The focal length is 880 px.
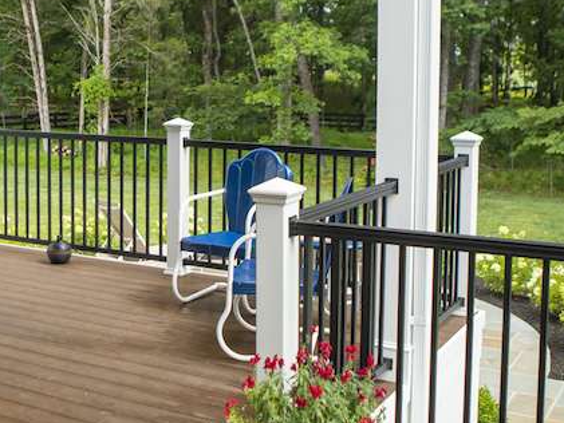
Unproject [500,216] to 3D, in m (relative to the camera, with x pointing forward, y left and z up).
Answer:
(14.28, -3.39, -0.04)

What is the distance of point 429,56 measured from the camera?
4.45 m

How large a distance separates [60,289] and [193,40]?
14.0 m

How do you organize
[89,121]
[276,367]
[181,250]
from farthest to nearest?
1. [89,121]
2. [181,250]
3. [276,367]

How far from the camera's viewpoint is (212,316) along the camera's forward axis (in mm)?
4977

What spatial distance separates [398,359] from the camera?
3.33 meters

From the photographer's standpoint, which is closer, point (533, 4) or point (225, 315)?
point (225, 315)

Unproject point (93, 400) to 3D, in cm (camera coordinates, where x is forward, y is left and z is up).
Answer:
(371, 79, -79)

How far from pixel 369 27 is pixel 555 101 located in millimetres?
3536

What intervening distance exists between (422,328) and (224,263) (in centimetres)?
163

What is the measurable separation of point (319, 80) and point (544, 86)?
15.1 feet

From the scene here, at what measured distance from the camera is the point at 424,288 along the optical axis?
15.1ft

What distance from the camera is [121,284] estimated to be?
5624mm

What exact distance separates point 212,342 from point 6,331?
1109 mm

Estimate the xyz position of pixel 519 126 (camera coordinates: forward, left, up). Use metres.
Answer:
(15.54, -4.05, 1.49)

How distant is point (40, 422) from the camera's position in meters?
3.48

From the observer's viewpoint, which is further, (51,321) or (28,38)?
(28,38)

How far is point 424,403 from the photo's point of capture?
4.66m

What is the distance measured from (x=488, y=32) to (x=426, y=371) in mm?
12454

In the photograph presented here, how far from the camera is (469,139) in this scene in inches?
220

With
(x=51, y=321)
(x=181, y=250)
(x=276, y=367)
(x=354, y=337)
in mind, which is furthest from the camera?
(x=181, y=250)

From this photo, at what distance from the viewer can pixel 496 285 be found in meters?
10.0
